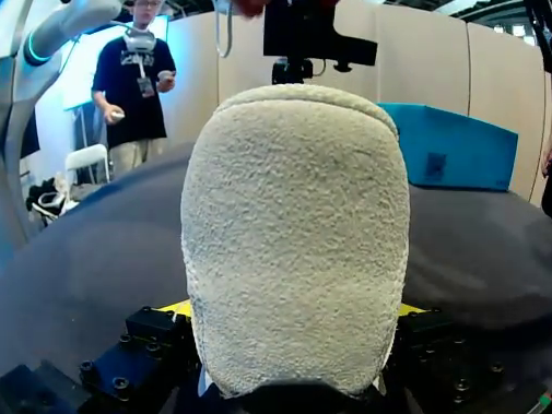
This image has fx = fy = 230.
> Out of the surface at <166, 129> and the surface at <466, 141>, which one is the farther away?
the surface at <166, 129>
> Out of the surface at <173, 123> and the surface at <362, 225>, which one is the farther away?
the surface at <173, 123>
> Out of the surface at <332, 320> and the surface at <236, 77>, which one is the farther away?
the surface at <236, 77>
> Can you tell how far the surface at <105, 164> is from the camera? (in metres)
about 1.55 m
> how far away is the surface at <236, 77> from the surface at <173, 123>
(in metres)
about 0.69 m
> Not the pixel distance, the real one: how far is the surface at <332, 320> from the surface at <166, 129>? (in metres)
about 2.16 m
